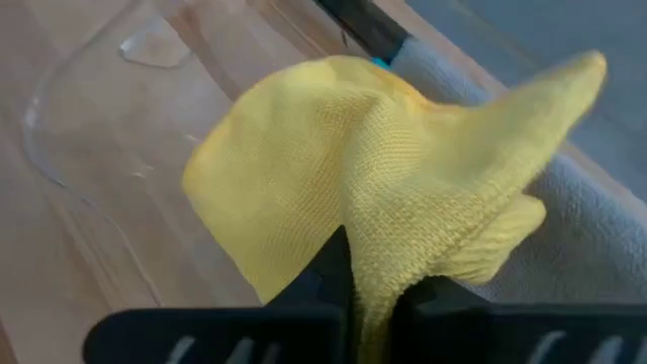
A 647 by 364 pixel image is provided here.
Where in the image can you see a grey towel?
(596, 243)

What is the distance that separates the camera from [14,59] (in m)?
0.29

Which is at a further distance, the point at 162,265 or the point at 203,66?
the point at 203,66

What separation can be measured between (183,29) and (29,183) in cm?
17.1

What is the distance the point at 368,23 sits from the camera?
0.23 m

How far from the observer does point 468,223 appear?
7.7 cm

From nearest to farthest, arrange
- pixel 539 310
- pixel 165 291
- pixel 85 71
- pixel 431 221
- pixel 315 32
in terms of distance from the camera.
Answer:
pixel 539 310
pixel 431 221
pixel 165 291
pixel 315 32
pixel 85 71

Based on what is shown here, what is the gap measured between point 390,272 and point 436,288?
1.0 centimetres

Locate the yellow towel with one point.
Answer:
(376,265)

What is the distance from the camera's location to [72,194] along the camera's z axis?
246 mm

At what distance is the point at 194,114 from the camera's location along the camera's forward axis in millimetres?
245

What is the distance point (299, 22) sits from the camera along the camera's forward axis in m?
0.25

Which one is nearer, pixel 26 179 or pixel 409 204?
pixel 409 204

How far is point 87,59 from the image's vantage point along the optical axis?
276mm

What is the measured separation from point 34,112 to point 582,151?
1.338 ft

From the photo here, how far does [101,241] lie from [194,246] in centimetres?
7.4

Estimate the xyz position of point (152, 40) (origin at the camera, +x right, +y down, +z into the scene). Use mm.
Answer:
(-146, -118, 268)

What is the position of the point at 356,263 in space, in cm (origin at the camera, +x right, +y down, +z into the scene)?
(0.7, 1.9, 7.9)

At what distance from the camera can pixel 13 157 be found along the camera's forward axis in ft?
0.87
